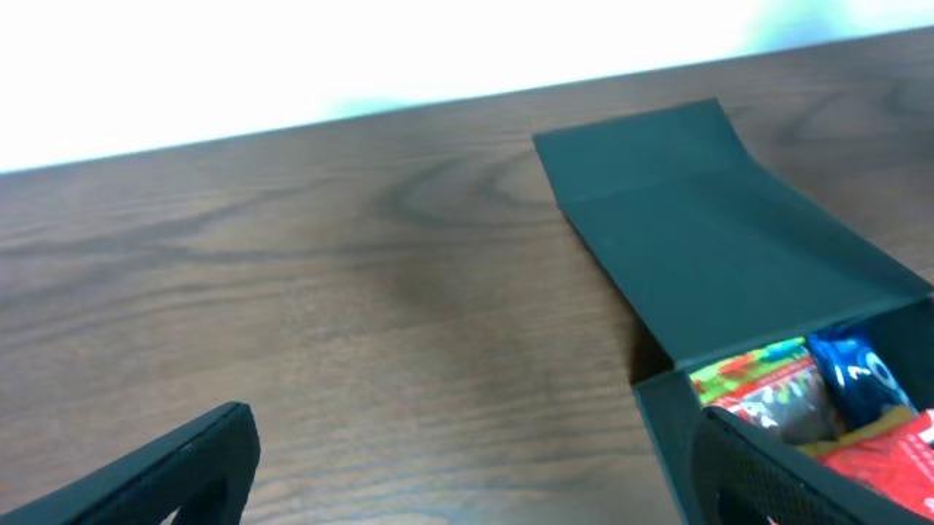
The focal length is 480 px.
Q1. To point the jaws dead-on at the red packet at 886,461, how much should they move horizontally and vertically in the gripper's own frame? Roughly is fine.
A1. Right 24 centimeters, down 15 centimeters.

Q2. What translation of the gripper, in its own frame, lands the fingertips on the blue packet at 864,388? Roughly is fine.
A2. Right 28 centimeters, down 16 centimeters, forward 19 centimeters.

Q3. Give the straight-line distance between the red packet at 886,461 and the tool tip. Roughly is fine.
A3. 31 centimeters.

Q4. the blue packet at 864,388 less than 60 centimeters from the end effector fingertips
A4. Yes.

